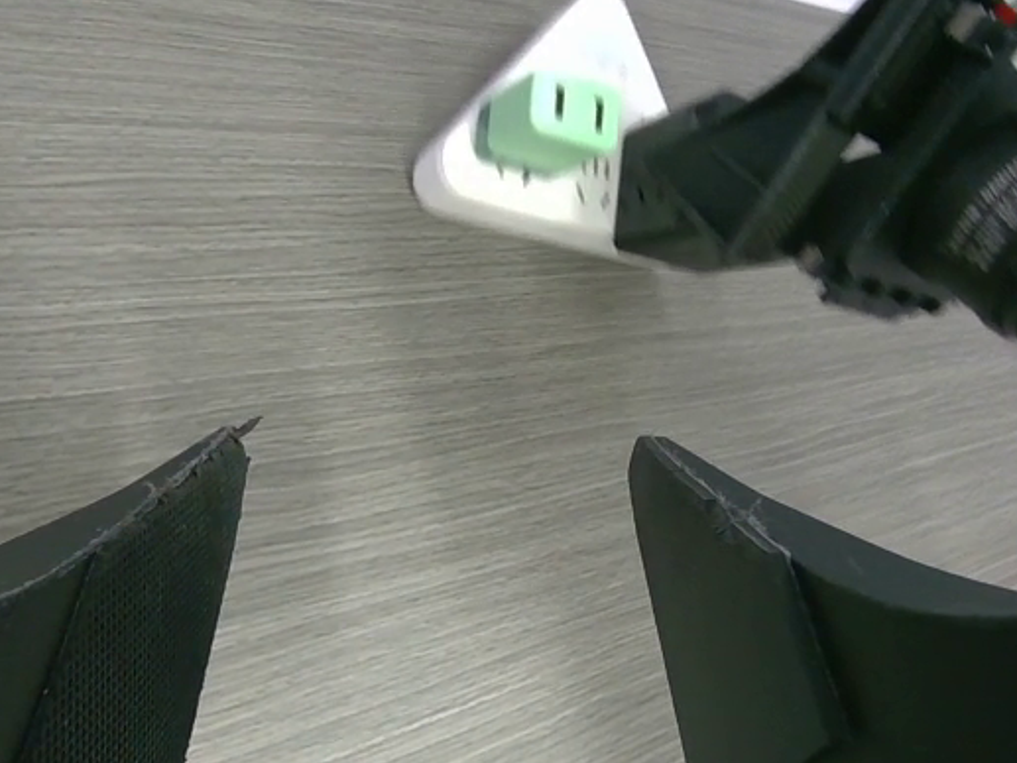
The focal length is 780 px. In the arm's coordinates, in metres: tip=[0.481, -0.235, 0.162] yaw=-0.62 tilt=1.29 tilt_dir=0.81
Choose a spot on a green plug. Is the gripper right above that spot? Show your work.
Green plug: pixel (549, 122)
Spot straight below the gripper: (262, 544)
Gap right in the picture ≈ 0.070 m
Gap up in the picture ≈ 0.143 m
Picture right, in the arm's axes = (cos(yaw), sin(yaw)) = (cos(-0.62), sin(-0.62)) = (0.814, -0.581)
Picture up, in the arm's axes = (-sin(yaw), cos(yaw)) = (0.581, 0.814)
Move = gap right × picture right + gap up × picture up = 0.070 × (0.814, -0.581) + 0.143 × (0.581, 0.814) = (0.140, 0.076) m
Target = tip + move = (0.481, -0.235) + (0.140, 0.076) = (0.621, -0.159) m
Distance to move = √(0.140² + 0.076²) = 0.159 m
Lined up (within 0.02 m)? 0.159 ≥ 0.02, so no
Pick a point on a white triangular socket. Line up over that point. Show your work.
White triangular socket: pixel (567, 211)
Spot straight below the gripper: (262, 544)
Gap right in the picture ≈ 0.108 m
Gap up in the picture ≈ 0.142 m
Picture right, in the arm's axes = (cos(yaw), sin(yaw)) = (cos(-0.62), sin(-0.62)) = (0.814, -0.581)
Picture up, in the arm's axes = (-sin(yaw), cos(yaw)) = (0.581, 0.814)
Move = gap right × picture right + gap up × picture up = 0.108 × (0.814, -0.581) + 0.142 × (0.581, 0.814) = (0.170, 0.053) m
Target = tip + move = (0.481, -0.235) + (0.170, 0.053) = (0.651, -0.182) m
Distance to move = √(0.170² + 0.053²) = 0.178 m
Lined up before the move (within 0.02 m)? 0.178 ≥ 0.02, so no
